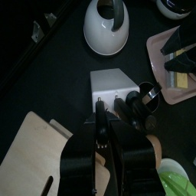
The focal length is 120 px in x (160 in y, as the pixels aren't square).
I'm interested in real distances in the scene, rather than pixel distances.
The segment joining the spot at (84, 71) and the spot at (146, 70) has a length of seventeen centimetres.
The spot at (146, 70) appears at a camera distance of thirty-two centimetres.
The segment joining the spot at (169, 105) and the spot at (63, 56) has a length of thirty centimetres.
The camera's distance to the spot at (169, 105) comes out to thirty-one centimetres.
